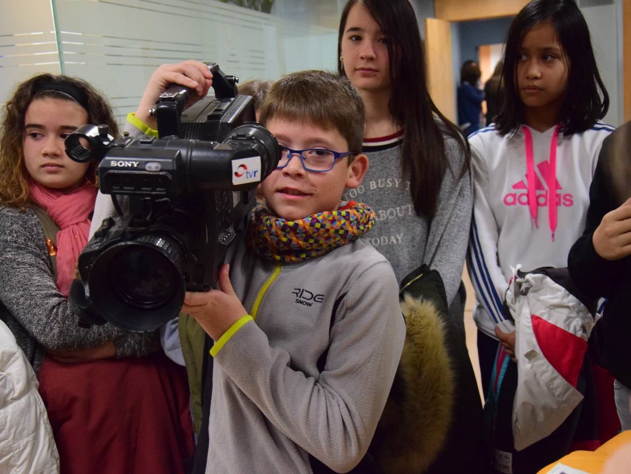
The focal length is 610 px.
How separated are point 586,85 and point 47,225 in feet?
4.48

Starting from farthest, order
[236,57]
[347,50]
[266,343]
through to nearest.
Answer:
1. [236,57]
2. [347,50]
3. [266,343]

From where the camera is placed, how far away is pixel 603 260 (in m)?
1.12

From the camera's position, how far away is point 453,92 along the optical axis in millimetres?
7752

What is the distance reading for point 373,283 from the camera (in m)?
0.95

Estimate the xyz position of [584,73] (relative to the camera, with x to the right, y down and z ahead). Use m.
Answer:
(0.69, -0.42, 1.54)

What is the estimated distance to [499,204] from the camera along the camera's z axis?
157cm

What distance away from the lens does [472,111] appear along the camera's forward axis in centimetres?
732

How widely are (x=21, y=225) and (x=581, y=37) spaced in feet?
4.65

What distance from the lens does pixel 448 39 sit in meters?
6.96

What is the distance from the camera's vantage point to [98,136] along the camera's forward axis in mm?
775

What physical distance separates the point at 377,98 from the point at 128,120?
71 cm

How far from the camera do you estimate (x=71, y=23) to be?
198 centimetres

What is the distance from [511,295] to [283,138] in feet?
2.33

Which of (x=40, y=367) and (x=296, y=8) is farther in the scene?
(x=296, y=8)

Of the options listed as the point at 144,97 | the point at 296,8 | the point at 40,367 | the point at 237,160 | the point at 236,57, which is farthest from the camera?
the point at 296,8

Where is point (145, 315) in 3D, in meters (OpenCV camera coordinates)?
(-0.22, 0.10, 0.79)

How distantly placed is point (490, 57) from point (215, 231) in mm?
9254

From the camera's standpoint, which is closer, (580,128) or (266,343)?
(266,343)

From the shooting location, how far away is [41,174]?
56.0 inches

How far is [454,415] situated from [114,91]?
1584 millimetres

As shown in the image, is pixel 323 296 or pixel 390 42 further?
pixel 390 42

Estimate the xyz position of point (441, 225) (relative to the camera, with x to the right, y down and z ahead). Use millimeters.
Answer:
(315, -28, 1507)
